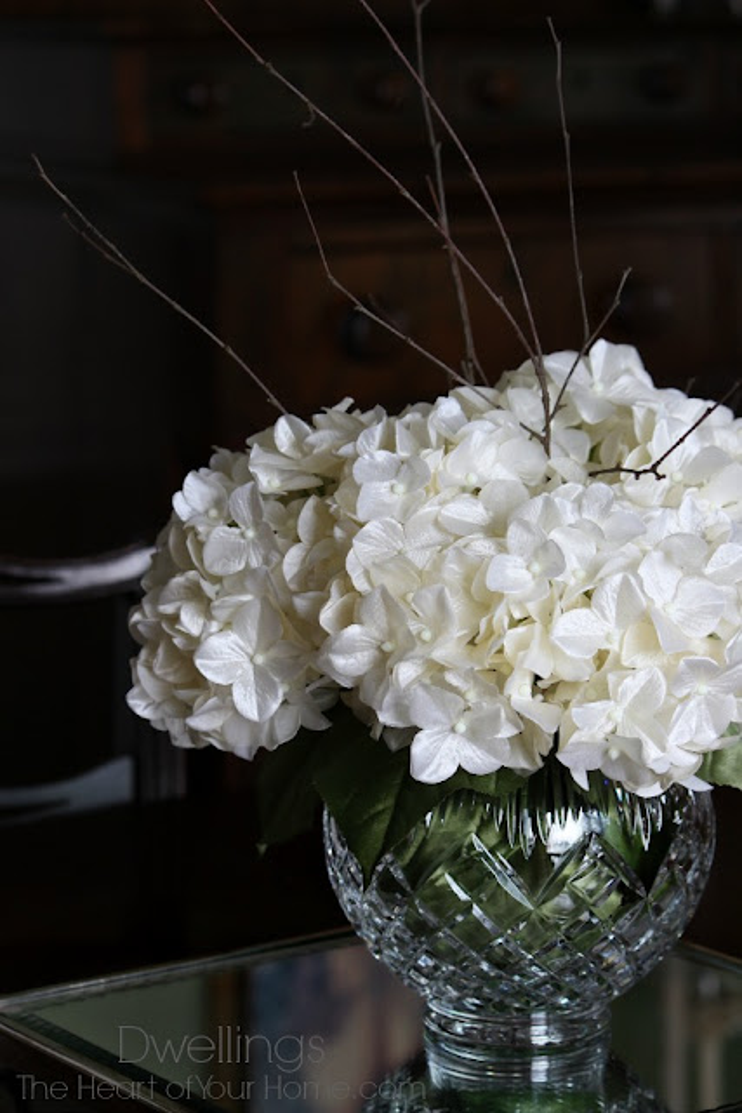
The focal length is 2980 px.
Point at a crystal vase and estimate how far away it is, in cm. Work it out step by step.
Position in the image: (530, 913)
Edge pixels: (388, 966), (711, 844)
Size in the image = √((711 − 388)² + (966 − 844)²) = 345 px
True size ≈ 15.7 cm
Depth = focal length × true size / size in the image = 2980 × 15.7 / 345 = 135.6 cm
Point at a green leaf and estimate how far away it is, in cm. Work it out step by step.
Position in the image: (384, 793)
Edge pixels: (318, 792), (520, 785)
Size in the image = √((520 − 318)² + (792 − 785)²) = 202 px
True size ≈ 8.7 cm
Depth = focal length × true size / size in the image = 2980 × 8.7 / 202 = 128.3 cm
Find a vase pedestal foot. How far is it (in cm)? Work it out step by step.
Position in the image: (516, 1047)
Edge pixels: (426, 1047), (609, 1046)
Size in the image = √((609 − 426)² + (1047 − 1046)²) = 183 px
True size ≈ 8.5 cm
Depth = focal length × true size / size in the image = 2980 × 8.5 / 183 = 138.4 cm
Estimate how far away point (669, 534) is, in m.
1.251
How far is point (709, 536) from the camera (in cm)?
126.9
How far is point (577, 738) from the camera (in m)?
1.229
